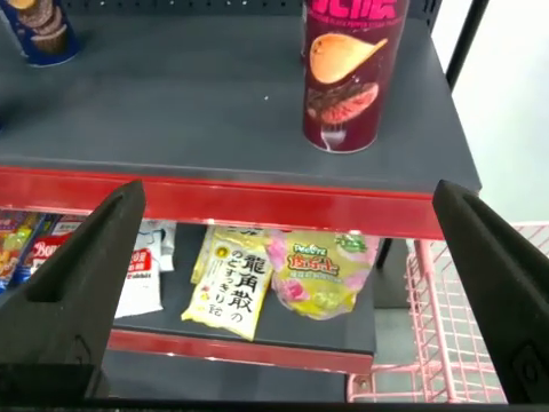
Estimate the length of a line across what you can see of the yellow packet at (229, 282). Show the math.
Real span ≈ 12.2 cm
Edge pixels: (201, 274), (265, 293)
Span in pixels = √((265 − 201)² + (293 − 274)²) = 67 px
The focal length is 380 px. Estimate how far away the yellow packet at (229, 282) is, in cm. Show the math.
Distance from the camera = focal length × real span ÷ span in pixels = 380 × 12.2 ÷ 67 = 69.2 cm
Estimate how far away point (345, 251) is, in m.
0.546
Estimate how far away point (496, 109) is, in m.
1.796
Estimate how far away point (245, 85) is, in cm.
39.4
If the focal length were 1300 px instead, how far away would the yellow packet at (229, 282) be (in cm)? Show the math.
Distance from the camera = focal length × real span ÷ span in pixels = 1300 × 12.2 ÷ 67 = 236.7 cm
